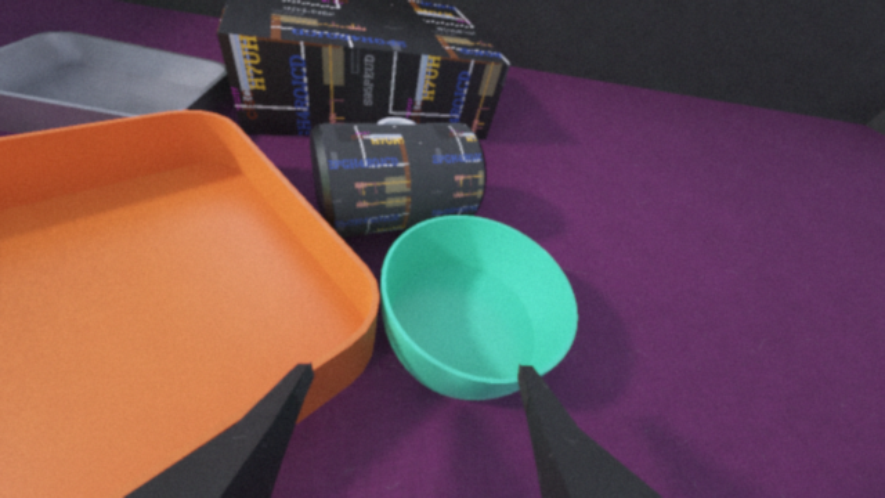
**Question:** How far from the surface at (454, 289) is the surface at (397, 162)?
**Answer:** about 9.0 centimetres

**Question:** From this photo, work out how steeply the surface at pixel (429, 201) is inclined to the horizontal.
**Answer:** about 79°

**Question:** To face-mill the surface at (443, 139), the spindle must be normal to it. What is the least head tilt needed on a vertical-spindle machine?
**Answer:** about 12°

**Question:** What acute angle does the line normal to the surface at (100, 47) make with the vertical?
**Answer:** about 89°

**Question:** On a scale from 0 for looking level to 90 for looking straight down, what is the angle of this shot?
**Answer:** about 46°

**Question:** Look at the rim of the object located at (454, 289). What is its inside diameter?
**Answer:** about 10.5 centimetres

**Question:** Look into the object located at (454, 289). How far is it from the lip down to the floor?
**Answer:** about 4.0 centimetres

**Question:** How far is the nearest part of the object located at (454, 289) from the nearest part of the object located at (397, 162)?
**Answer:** about 1.5 centimetres

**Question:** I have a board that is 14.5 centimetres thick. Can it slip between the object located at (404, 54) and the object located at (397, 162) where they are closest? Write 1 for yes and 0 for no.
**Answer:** 0

